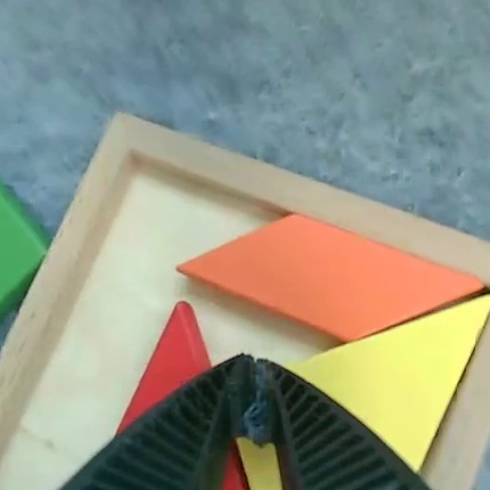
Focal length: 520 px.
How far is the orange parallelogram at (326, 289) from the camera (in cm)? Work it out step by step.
Actual span: about 2.8 cm
Endpoints: (313, 327), (347, 232)
Span in the image = sqrt((347 - 313)^2 + (327 - 232)^2) = 101 px
Distance = focal length * actual span / span in the image = 520 * 2.8 / 101 = 14.4 cm
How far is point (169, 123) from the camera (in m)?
0.170
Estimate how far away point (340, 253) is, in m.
0.144
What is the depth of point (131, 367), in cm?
15.5
